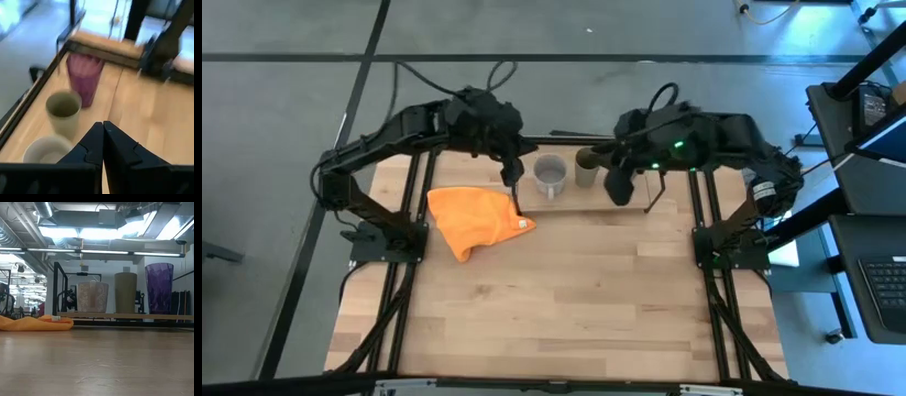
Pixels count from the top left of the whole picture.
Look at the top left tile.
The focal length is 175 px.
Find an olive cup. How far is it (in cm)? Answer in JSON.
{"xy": [63, 110], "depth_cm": 43.5}
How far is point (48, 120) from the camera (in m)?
0.509
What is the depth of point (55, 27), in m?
2.403
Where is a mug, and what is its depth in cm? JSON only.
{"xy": [47, 151], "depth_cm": 41.0}
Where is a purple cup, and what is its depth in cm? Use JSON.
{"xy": [84, 78], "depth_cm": 42.4}
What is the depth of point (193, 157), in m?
0.502
